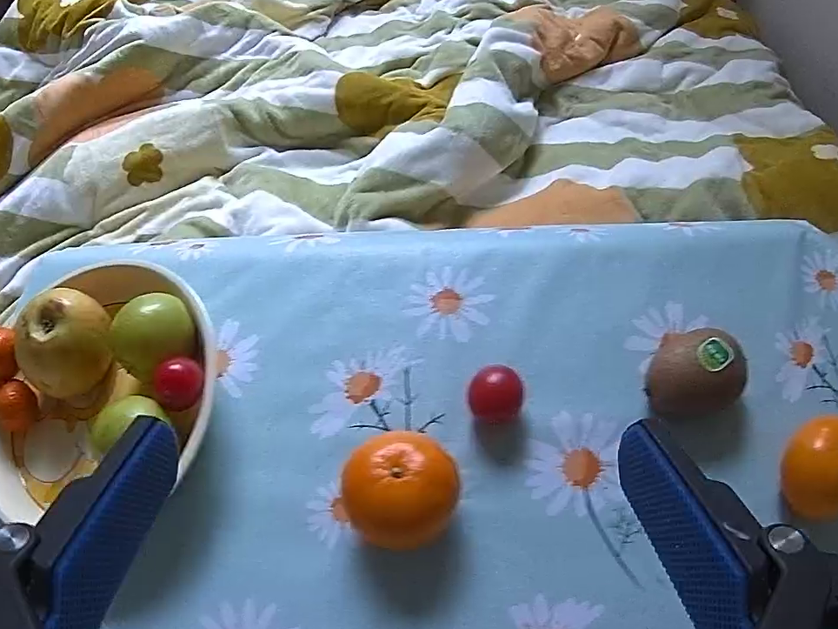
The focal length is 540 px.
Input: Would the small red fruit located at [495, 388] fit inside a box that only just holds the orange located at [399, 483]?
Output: yes
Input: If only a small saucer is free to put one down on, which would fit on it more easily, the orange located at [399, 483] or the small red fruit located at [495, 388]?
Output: the small red fruit
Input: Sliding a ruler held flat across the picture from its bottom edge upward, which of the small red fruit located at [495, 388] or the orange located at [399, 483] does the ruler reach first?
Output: the orange
